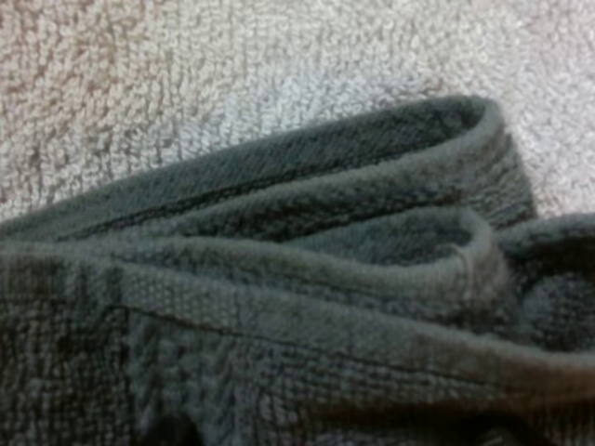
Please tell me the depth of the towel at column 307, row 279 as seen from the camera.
9.0 cm
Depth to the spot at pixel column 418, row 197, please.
11.0 cm
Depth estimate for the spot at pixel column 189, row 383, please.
8.8 cm
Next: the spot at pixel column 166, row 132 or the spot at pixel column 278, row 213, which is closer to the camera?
The spot at pixel column 278, row 213
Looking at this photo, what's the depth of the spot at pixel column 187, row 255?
9.1 cm
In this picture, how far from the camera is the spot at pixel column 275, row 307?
8.3 cm
